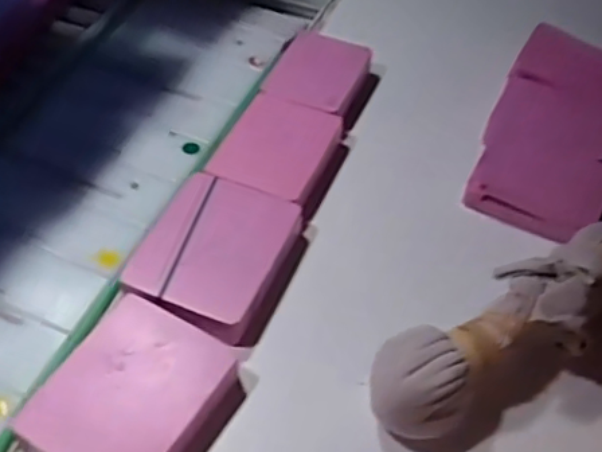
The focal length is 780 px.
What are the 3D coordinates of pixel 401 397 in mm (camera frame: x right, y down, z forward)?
(43, 75, 341)

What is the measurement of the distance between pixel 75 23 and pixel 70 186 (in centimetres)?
17.0

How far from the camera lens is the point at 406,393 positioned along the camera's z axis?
340 mm

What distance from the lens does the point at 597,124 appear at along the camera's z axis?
0.478 metres

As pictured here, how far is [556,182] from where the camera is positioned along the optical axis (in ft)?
1.469

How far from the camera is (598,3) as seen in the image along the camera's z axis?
0.622 m

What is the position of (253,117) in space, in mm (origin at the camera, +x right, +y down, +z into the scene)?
(-29, -66, 473)

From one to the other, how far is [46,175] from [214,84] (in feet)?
0.416

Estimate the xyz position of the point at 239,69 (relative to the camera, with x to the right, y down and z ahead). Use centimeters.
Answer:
(-4.1, -10.4, 51.6)

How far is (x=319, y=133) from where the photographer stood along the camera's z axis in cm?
46.2

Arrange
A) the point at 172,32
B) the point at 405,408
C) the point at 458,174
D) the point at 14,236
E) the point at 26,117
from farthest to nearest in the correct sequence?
the point at 458,174, the point at 172,32, the point at 26,117, the point at 14,236, the point at 405,408

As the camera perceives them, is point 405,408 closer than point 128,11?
Yes

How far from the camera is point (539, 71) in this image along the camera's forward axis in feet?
1.610

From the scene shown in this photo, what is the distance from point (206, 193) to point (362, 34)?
0.230m

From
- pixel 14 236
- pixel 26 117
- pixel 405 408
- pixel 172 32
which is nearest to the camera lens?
pixel 405 408

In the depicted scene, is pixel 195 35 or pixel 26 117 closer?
pixel 26 117

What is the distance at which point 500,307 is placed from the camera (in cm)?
37.0

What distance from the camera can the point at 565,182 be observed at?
448mm

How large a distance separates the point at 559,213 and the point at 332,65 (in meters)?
0.166

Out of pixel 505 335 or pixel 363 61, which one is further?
pixel 363 61

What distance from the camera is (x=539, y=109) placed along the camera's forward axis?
47.7cm

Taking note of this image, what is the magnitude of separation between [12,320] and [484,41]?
1.418 feet

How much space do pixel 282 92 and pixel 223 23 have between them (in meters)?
0.102
